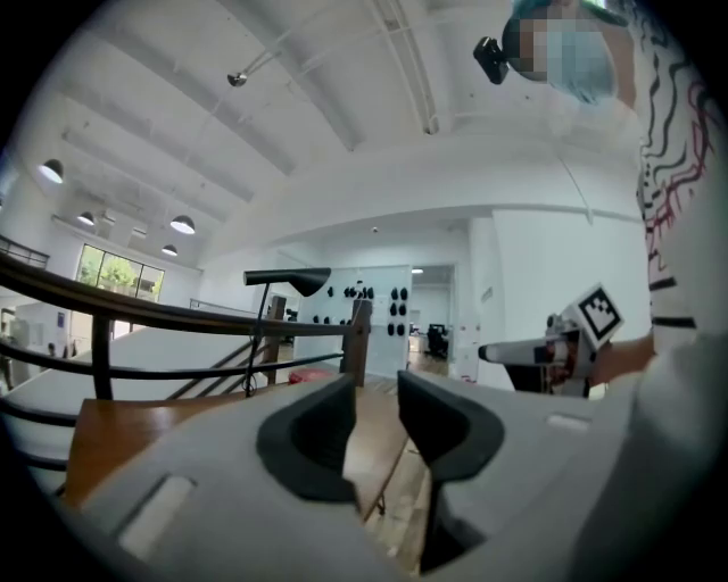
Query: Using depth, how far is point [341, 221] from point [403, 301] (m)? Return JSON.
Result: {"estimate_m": 2.25}
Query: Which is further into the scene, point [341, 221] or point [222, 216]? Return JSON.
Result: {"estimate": "point [222, 216]"}
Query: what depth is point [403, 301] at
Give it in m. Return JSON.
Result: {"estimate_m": 3.66}
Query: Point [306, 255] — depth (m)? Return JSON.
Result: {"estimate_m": 4.31}
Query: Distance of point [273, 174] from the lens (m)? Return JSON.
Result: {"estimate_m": 2.96}
